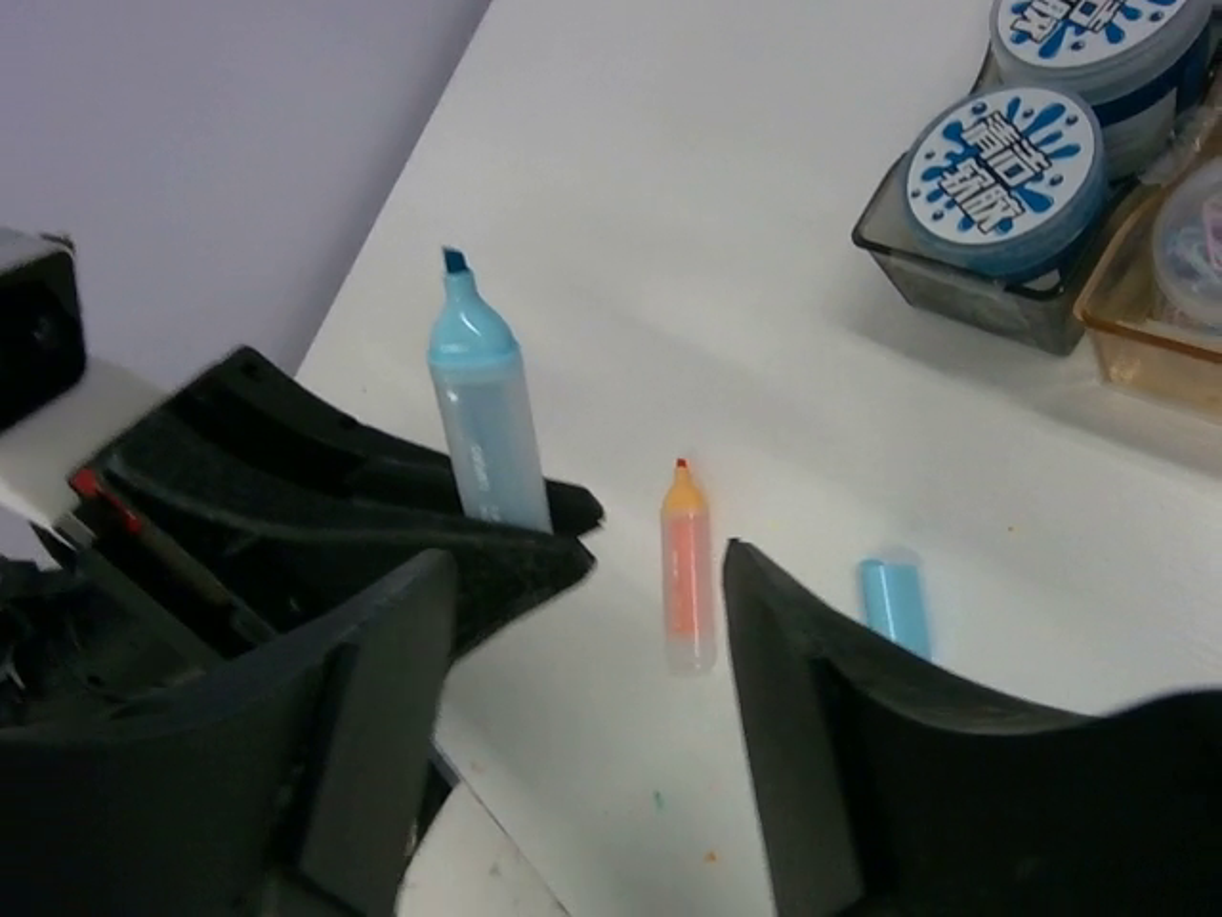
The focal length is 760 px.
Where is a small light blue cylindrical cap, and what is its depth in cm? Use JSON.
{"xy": [892, 597], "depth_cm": 30.0}
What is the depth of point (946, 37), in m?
0.358
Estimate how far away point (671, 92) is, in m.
0.458
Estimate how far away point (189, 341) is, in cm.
59.1
